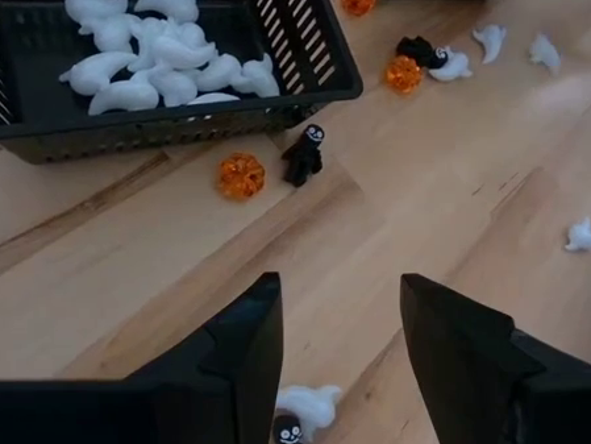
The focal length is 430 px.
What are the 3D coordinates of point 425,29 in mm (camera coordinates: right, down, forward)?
(95, -140, 306)

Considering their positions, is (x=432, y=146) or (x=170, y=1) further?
(x=432, y=146)

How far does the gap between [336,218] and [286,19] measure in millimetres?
110

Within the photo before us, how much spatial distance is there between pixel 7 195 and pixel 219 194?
0.09 m

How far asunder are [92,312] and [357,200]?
14.3cm

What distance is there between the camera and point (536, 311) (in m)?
0.26

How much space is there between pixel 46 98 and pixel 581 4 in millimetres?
463

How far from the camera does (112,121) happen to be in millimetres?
153

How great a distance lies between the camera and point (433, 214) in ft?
0.84

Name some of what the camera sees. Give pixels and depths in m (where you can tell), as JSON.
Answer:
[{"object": "white ghost", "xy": [311, 406], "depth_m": 0.187}, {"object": "black mesh basket", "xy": [308, 74]}, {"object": "orange pumpkin", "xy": [240, 174], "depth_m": 0.212}]

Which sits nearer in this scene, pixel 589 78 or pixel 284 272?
pixel 284 272

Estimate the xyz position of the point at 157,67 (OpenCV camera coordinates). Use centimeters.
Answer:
(-6.7, -7.5, 20.9)

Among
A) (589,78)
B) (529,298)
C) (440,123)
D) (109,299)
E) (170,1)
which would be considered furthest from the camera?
(589,78)

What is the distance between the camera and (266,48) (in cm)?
24.4

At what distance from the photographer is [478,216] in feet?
0.88

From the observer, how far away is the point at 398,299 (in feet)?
0.75

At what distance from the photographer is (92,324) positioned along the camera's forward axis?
17.7cm

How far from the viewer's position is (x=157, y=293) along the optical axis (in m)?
0.19
